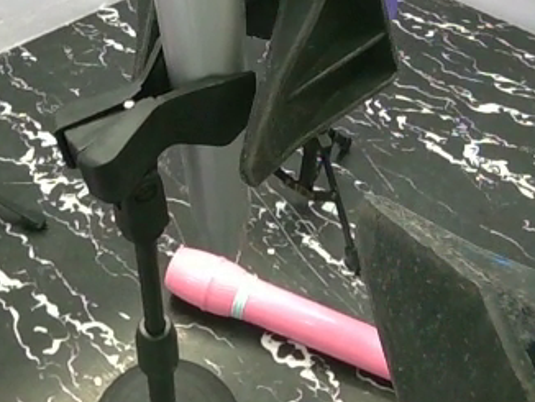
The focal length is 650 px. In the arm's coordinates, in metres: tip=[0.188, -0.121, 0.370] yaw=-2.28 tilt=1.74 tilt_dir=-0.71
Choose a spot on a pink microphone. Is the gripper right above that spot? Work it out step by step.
Pink microphone: at (204, 279)
Where the gripper would land: below the picture
Offset right in the picture ≈ 0.019 m
Offset up in the picture ≈ 0.211 m
Picture right, in the arm's axes = (cos(yaw), sin(yaw)) = (cos(-2.28), sin(-2.28)) = (-0.651, -0.759)
Picture up, in the arm's axes = (-sin(yaw), cos(yaw)) = (0.759, -0.651)
Move = offset right × picture right + offset up × picture up = 0.019 × (-0.651, -0.759) + 0.211 × (0.759, -0.651) = (0.148, -0.152) m
Goal = tip + move = (0.188, -0.121) + (0.148, -0.152) = (0.336, -0.273) m
Distance to move = √(0.148² + (-0.152)²) = 0.212 m
Lined up (within 0.02 m)? 0.212 ≥ 0.02, so no
